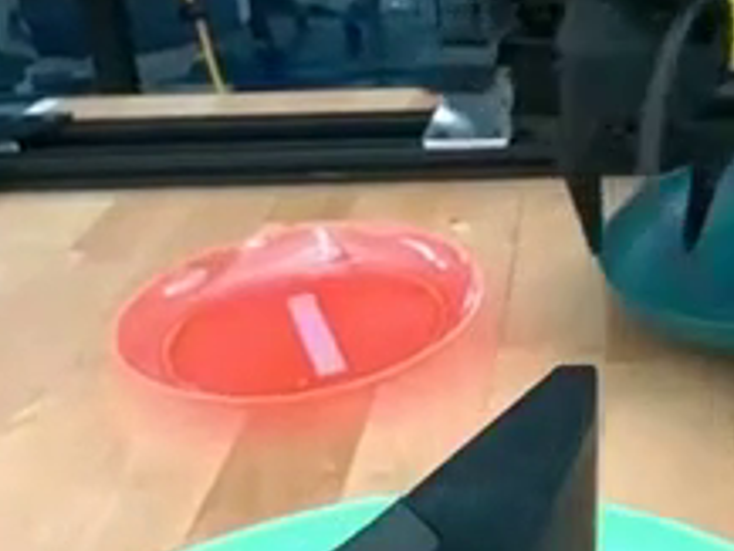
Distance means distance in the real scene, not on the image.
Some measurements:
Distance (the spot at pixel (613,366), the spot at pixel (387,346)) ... 0.097 m
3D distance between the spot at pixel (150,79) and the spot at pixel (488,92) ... 1.713 m
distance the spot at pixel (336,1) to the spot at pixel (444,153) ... 2.603 m
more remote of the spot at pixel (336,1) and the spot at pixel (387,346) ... the spot at pixel (336,1)
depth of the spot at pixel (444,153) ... 0.632 m
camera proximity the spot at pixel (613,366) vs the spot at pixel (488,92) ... the spot at pixel (613,366)
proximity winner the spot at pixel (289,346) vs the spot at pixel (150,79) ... the spot at pixel (289,346)
